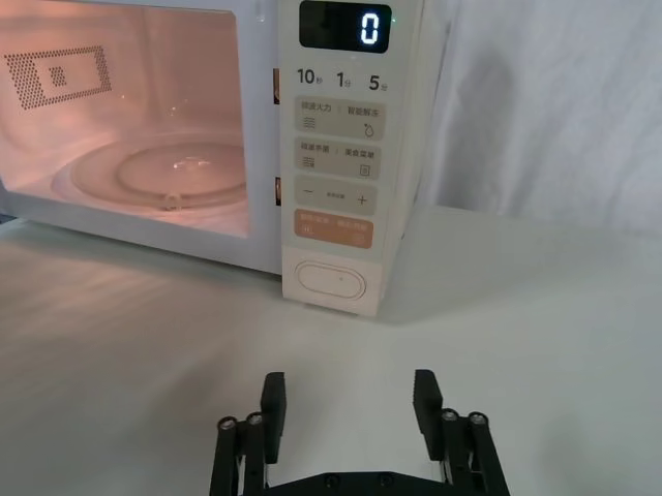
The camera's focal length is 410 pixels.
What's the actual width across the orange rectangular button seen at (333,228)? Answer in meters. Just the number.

0.021

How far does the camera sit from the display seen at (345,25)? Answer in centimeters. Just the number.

22.5

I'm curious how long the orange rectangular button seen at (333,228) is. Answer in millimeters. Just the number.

58

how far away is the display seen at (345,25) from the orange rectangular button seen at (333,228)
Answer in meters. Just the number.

0.130

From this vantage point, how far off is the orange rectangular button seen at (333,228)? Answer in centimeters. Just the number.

29.5

